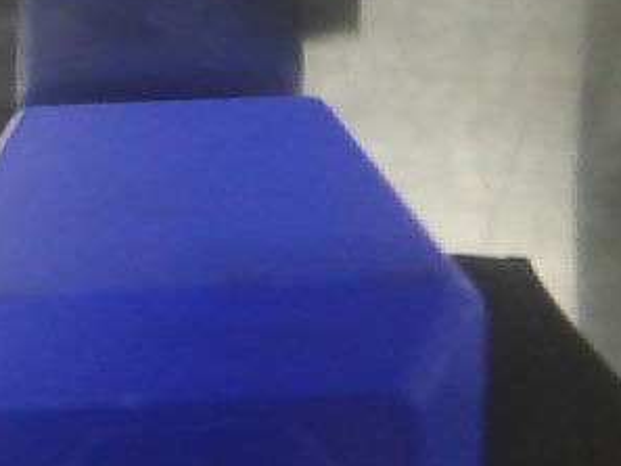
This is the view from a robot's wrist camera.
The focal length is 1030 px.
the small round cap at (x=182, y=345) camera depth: 72 millimeters.
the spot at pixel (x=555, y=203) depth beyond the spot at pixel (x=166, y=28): 22 millimeters.
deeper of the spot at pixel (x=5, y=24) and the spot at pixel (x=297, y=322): The spot at pixel (x=5, y=24).
